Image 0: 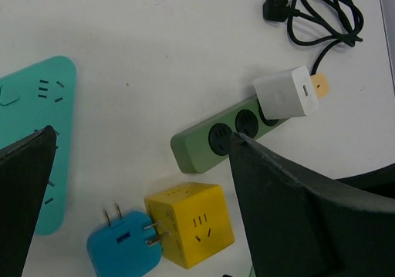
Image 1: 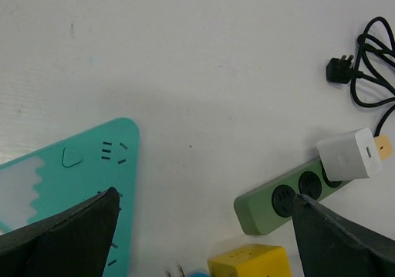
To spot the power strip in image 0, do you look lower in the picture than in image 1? no
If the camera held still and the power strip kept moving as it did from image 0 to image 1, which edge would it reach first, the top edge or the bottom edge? the bottom edge
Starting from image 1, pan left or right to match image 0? right
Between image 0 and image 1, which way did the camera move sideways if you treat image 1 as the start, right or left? right
